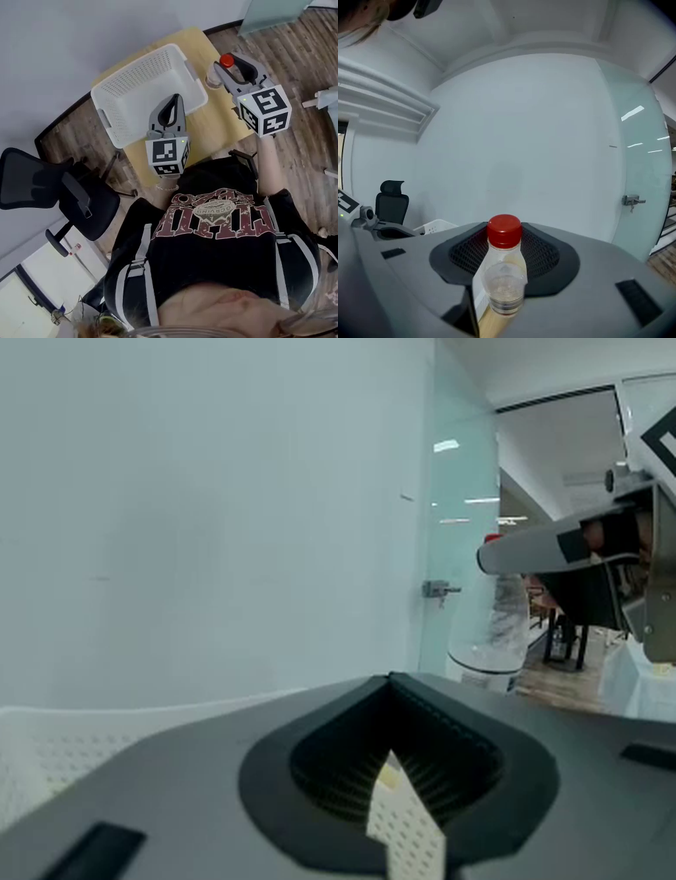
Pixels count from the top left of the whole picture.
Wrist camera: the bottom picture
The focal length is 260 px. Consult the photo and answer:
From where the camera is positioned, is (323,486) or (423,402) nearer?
(323,486)

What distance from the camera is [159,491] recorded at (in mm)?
574

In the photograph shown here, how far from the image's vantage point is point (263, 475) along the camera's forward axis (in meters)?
0.71

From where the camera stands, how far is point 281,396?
0.66m

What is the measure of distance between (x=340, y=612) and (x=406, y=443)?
0.81 m

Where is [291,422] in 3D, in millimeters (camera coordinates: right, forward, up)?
(-171, 711, 581)

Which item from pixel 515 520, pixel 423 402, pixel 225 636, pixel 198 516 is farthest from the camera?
pixel 515 520

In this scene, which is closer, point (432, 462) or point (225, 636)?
point (225, 636)

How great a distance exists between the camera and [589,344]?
693 mm

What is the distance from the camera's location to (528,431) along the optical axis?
1790 millimetres

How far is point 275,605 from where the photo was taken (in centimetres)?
83.7

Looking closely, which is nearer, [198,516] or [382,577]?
[198,516]

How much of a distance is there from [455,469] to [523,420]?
4.893 ft

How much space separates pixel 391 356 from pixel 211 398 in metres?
0.87

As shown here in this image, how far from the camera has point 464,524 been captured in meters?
1.32

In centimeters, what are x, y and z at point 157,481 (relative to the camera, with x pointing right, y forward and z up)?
(-46.7, 56.5, 28.9)

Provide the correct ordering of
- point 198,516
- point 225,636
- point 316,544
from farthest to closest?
1. point 316,544
2. point 225,636
3. point 198,516

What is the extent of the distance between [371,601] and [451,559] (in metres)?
0.57

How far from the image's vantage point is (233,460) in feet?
2.14

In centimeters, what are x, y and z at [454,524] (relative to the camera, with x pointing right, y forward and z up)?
(61.9, 126.8, 43.6)

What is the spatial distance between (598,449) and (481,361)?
1.60m

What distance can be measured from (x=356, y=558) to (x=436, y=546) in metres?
0.48

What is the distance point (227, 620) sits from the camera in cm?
75.8
